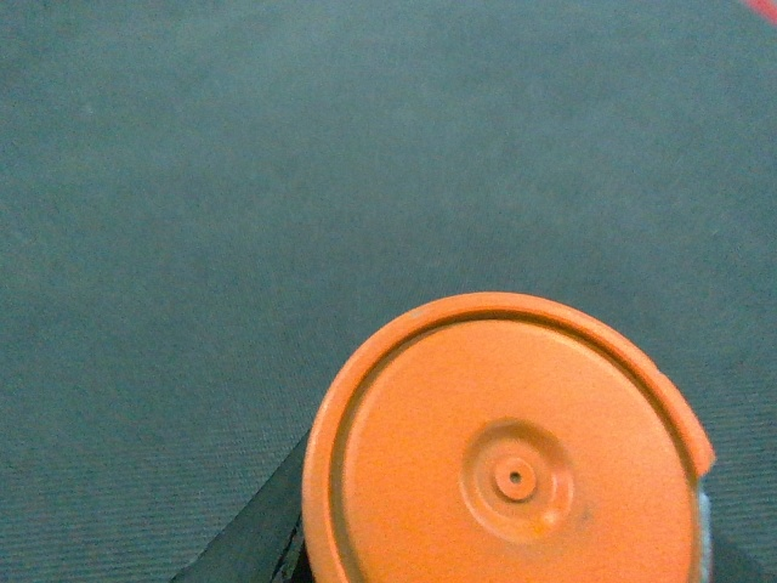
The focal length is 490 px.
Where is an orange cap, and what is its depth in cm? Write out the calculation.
Location: (498, 440)
Edges: (310, 437), (705, 437)
Size in the image = 705 - 310 = 395 px
Actual size ~ 5.1 cm
Distance = focal length * actual size / size in the image = 490 * 5.1 / 395 = 6.3 cm
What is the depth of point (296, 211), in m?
0.302
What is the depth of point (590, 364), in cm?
6.4
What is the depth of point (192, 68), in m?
0.442
